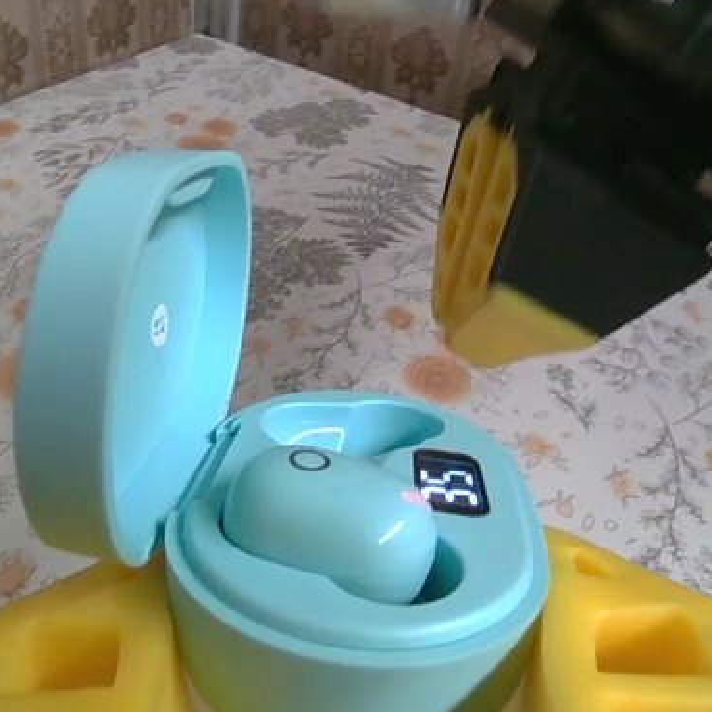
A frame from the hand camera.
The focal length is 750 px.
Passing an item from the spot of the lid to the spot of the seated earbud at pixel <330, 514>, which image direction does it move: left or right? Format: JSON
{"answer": "right"}
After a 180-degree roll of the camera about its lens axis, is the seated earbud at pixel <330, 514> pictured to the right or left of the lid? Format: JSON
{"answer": "left"}
